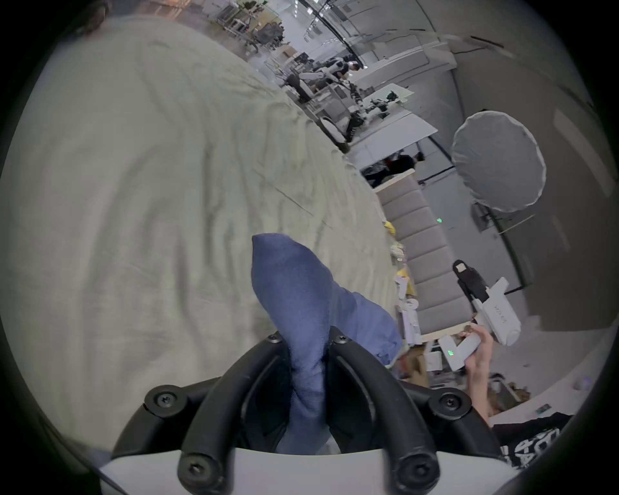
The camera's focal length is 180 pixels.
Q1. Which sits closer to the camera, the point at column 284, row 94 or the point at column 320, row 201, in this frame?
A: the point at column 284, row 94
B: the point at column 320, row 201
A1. B

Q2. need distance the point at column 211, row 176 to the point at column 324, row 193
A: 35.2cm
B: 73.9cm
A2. A

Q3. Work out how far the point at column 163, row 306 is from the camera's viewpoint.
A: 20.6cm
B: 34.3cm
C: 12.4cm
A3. C

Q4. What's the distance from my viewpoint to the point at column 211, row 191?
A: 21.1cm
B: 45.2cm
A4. A

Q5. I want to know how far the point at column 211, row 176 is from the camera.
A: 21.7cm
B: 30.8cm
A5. A

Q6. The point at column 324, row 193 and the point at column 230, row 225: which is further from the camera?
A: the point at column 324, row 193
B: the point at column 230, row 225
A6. A

